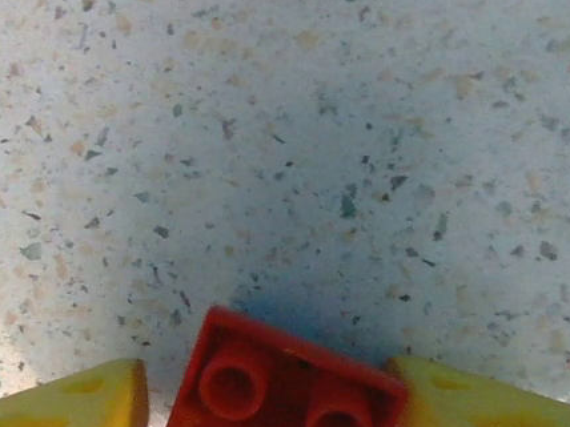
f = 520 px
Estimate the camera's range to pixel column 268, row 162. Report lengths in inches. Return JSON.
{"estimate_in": 3.7}
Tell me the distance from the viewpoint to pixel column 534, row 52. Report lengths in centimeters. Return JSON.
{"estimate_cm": 8.6}
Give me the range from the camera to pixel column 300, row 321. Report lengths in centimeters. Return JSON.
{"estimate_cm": 9.6}
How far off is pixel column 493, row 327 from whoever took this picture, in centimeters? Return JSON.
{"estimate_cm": 9.3}
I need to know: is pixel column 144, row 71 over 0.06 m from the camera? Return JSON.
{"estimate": true}
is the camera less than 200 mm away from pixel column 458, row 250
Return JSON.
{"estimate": true}
